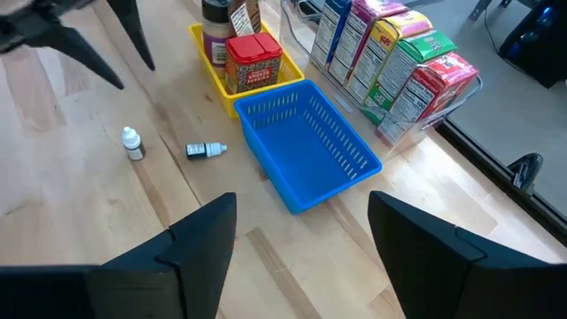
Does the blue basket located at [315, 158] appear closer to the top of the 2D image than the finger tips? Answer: yes
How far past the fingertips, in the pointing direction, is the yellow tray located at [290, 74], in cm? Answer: roughly 33 cm
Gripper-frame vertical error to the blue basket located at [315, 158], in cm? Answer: down by 8 cm
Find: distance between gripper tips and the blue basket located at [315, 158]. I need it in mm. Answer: roughly 271 mm
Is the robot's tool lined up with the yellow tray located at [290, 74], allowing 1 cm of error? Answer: no
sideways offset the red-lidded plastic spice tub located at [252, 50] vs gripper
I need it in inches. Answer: left by 2 in
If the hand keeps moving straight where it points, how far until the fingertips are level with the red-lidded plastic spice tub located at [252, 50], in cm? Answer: roughly 28 cm
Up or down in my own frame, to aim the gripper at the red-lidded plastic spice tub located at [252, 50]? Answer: up
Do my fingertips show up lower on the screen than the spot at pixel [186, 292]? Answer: no
